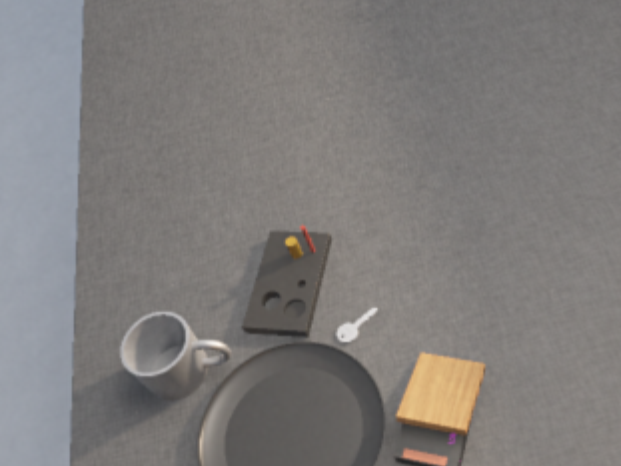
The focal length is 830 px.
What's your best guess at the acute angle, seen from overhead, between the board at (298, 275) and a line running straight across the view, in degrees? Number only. 77
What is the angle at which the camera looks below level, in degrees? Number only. 52
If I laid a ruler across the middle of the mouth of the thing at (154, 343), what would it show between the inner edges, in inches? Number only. 2.7
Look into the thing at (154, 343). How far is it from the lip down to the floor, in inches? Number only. 2.6
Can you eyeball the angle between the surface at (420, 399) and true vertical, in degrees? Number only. 72
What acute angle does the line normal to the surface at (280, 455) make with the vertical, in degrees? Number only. 0
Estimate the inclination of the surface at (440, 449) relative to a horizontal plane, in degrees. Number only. 0
